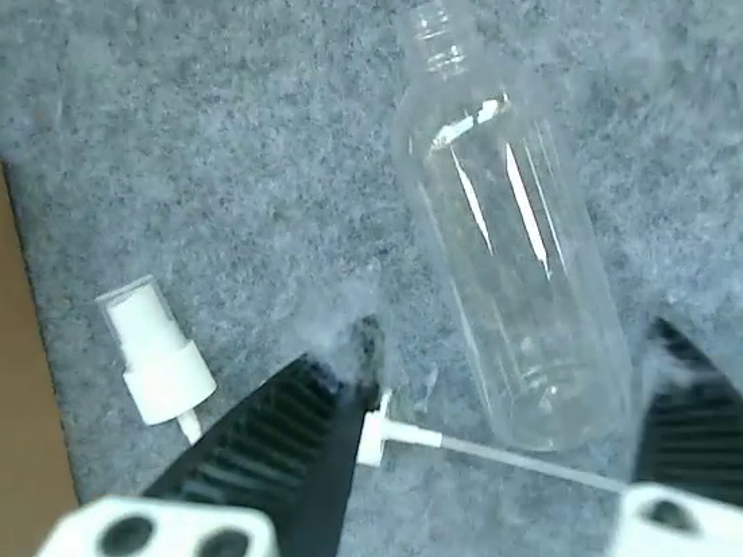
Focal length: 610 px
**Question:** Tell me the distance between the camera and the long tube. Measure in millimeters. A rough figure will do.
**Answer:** 197 millimetres

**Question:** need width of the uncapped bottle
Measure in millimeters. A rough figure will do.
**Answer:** 44 millimetres

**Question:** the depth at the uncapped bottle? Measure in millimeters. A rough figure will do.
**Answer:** 177 millimetres

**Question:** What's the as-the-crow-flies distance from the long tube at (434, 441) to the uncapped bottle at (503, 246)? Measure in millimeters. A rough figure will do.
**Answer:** 69 millimetres

